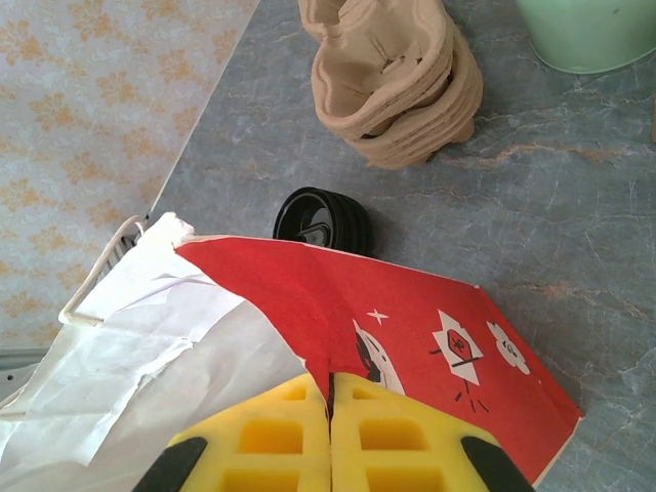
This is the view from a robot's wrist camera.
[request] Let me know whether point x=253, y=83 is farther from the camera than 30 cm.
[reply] Yes.
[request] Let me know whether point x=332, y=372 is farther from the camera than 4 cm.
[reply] Yes.
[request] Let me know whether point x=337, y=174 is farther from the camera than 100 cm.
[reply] No.
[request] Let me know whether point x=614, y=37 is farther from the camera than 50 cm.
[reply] No.
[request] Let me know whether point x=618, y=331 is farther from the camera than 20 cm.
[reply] Yes.
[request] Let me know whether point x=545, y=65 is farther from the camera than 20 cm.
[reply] Yes.
